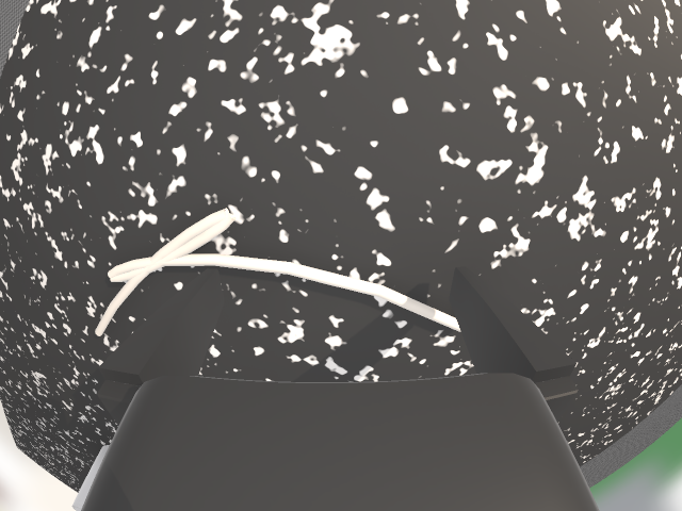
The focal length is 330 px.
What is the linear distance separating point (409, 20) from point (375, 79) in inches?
1.02

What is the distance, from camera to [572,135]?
0.11m

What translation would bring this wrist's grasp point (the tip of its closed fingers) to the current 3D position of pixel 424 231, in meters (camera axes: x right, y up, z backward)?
(0.035, 0.021, 0.000)

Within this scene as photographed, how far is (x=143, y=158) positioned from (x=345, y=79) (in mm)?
88

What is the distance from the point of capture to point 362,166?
0.385ft

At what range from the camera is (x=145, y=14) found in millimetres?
90

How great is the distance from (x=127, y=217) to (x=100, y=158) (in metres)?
0.03

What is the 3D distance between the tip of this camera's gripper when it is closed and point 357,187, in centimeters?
3.8

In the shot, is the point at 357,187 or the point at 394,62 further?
the point at 357,187

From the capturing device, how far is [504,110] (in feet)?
0.34

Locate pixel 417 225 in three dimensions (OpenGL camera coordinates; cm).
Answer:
(3.0, 1.2, -12.7)

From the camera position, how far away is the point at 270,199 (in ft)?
0.41

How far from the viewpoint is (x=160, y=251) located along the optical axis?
5.13 inches

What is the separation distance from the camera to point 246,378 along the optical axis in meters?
0.17

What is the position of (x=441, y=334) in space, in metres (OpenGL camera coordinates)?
(0.048, -0.038, -0.150)

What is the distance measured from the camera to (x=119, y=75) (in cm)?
10.0

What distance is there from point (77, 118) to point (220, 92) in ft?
0.25

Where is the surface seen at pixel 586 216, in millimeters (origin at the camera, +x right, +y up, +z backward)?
(113, 18, -121)

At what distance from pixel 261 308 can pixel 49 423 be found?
1.180 ft

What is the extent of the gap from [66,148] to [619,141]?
25.7cm

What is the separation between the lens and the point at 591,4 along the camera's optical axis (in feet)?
0.26

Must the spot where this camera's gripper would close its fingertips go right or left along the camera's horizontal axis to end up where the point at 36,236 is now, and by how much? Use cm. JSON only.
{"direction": "left", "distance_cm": 17.6}

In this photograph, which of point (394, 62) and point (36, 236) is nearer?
point (394, 62)
